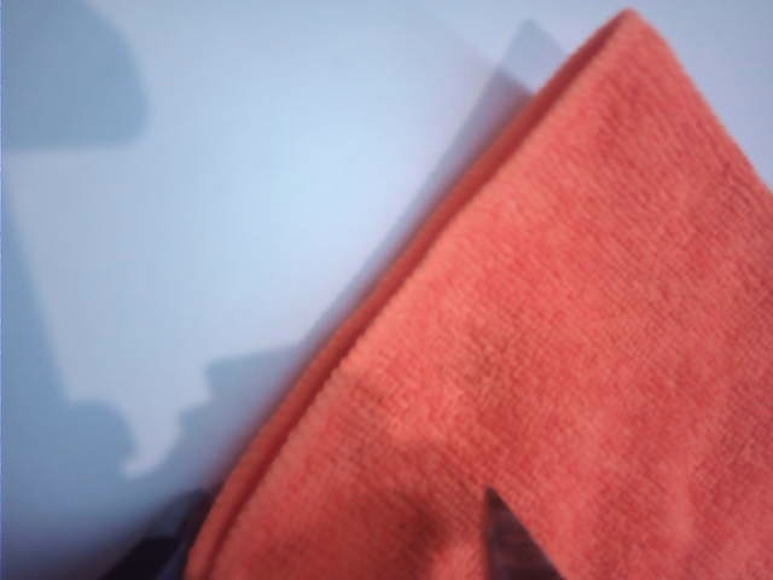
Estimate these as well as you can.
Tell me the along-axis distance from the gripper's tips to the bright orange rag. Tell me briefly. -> The bright orange rag: 3.7 cm.
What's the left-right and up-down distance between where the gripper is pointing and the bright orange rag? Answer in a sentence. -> Shift 4.6 cm to the right and 0.8 cm up.
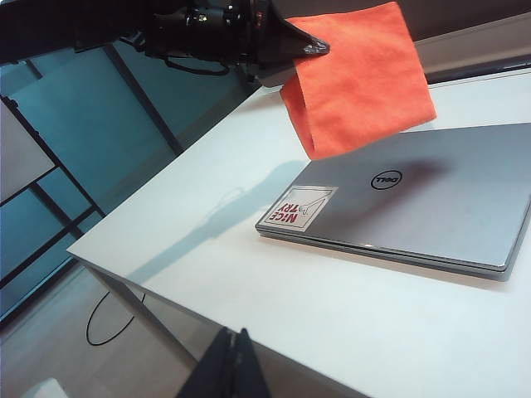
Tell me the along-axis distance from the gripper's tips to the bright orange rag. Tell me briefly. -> The bright orange rag: 35.3 cm.
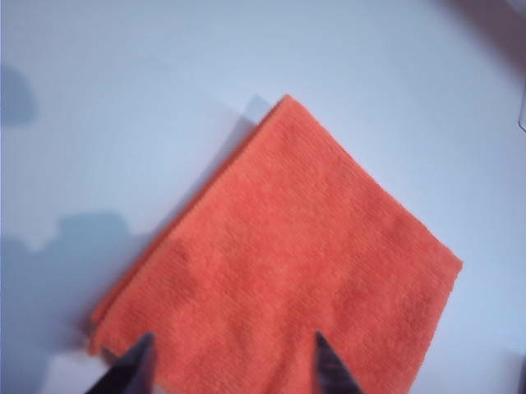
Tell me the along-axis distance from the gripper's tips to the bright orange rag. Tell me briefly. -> The bright orange rag: 9.6 cm.
